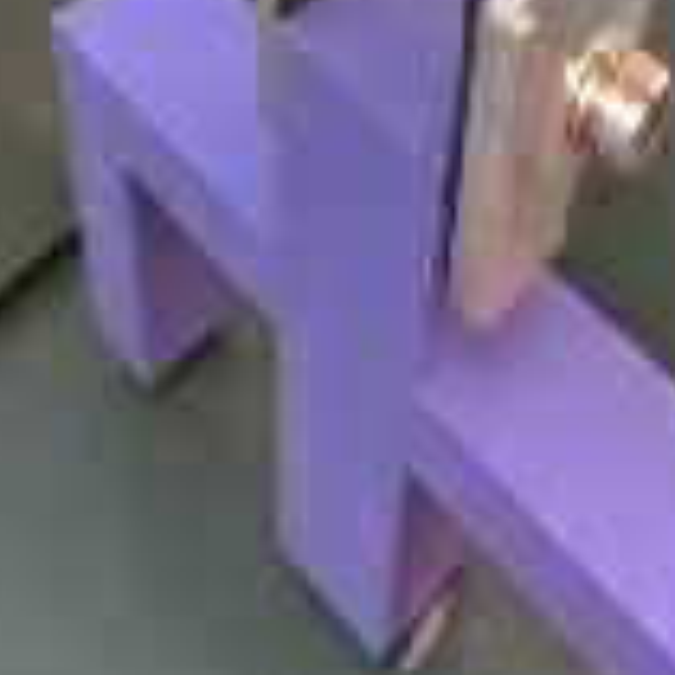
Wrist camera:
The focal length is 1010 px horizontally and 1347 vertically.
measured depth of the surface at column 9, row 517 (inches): 8.8
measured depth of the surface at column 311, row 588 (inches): 8.5
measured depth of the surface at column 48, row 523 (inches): 8.8
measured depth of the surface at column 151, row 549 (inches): 8.7
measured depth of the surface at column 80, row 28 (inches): 8.1
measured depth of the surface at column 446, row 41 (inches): 5.9
